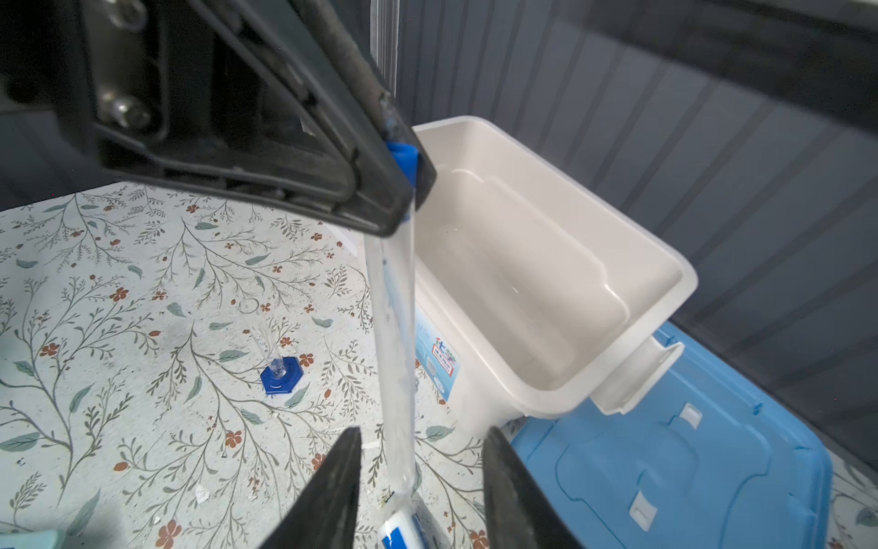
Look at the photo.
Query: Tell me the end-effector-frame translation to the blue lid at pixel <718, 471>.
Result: right 12.7 inches, down 9.7 inches, forward 5.5 inches
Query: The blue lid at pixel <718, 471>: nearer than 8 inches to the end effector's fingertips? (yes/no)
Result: no
